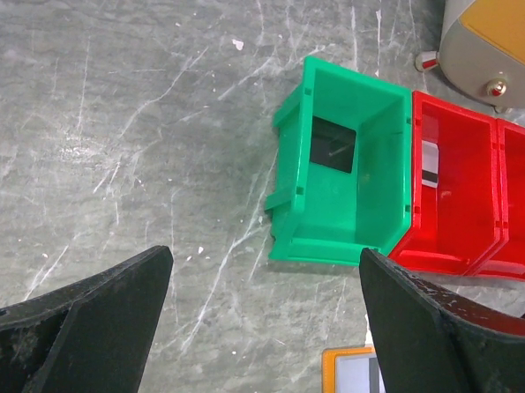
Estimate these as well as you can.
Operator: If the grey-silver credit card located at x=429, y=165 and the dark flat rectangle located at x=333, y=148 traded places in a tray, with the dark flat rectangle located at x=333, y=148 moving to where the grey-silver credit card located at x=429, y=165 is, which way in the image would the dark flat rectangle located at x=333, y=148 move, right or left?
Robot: right
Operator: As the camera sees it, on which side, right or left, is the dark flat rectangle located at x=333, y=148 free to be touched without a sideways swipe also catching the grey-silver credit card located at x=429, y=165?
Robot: left
